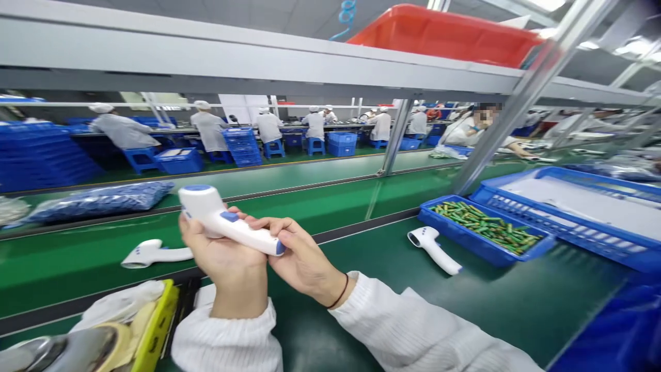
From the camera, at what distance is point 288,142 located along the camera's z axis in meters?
4.830

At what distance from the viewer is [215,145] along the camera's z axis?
3.477m

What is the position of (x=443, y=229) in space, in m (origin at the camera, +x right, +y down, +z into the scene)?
(0.341, 0.156, 0.458)

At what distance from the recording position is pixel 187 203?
19.0 centimetres

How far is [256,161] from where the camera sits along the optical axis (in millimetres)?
3325

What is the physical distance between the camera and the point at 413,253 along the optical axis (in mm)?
424

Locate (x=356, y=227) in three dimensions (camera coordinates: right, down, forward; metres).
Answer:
(0.103, 0.162, 0.502)

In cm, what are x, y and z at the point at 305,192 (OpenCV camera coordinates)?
(-7.8, 2.2, 65.6)

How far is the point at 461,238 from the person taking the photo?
42.4 centimetres

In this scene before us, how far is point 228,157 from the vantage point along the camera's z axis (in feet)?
10.855

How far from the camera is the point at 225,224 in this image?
0.197m

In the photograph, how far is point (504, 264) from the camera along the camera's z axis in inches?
14.23
